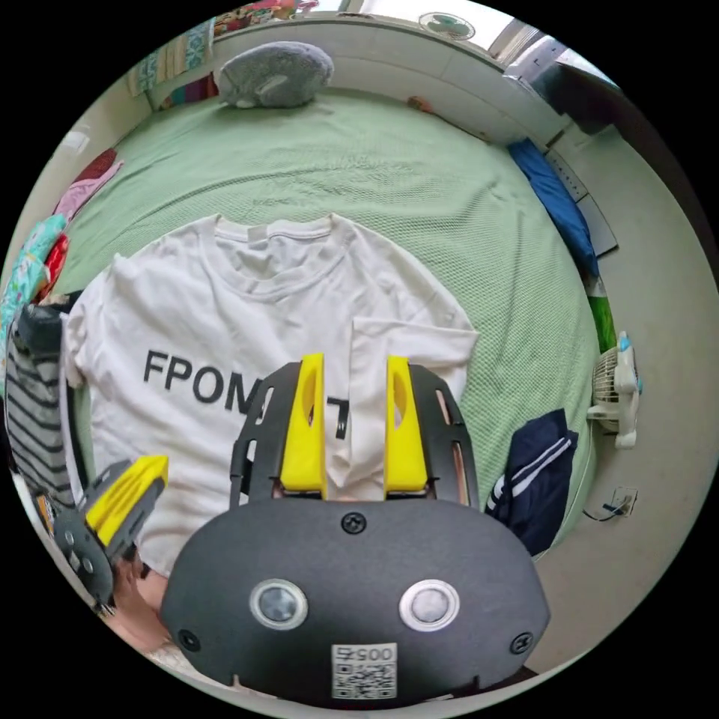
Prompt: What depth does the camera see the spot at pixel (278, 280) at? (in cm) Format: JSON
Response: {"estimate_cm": 24.6}

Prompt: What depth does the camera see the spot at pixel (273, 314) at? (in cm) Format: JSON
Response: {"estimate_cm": 24.2}

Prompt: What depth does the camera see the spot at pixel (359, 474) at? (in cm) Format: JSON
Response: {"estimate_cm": 22.9}

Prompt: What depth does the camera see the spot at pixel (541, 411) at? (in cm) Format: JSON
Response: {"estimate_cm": 31.0}

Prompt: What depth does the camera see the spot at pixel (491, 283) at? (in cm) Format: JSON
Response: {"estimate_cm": 32.0}

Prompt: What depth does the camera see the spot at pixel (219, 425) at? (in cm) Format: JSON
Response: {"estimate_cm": 21.5}

